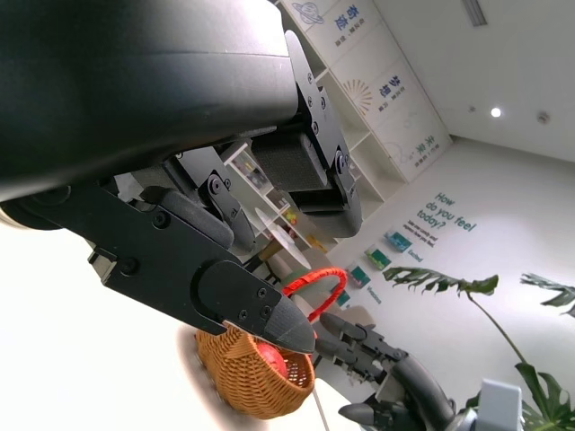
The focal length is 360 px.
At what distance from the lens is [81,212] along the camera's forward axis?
83mm

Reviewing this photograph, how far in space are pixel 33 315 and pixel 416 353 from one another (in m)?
2.871

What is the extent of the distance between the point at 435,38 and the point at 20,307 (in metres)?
3.492

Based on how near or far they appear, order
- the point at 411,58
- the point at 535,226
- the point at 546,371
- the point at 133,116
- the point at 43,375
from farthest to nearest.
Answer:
the point at 411,58, the point at 535,226, the point at 546,371, the point at 43,375, the point at 133,116

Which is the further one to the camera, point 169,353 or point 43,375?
point 169,353

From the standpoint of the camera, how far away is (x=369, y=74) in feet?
11.744

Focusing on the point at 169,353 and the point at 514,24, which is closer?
the point at 169,353

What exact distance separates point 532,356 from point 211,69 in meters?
2.797

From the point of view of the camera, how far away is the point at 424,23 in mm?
3023

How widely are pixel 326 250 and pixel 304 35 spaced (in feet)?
7.524

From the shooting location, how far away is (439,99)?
3691 mm

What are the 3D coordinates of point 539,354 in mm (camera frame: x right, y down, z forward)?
(1548, 871, 2208)

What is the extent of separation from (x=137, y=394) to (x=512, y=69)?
314.2 cm

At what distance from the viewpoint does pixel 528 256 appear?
2.646 meters

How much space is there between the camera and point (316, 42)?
3350mm

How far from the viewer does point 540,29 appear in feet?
7.231

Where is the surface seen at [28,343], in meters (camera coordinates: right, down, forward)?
(-0.228, 0.111, 0.305)

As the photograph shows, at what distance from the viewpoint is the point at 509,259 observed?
2728mm

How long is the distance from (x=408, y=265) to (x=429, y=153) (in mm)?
1460

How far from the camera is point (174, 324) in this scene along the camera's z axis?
1.676 ft

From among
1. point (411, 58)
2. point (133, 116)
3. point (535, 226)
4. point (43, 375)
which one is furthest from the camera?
point (411, 58)

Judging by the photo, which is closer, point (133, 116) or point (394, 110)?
point (133, 116)

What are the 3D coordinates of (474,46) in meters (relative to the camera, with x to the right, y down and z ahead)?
(1.422, -1.322, 2.751)
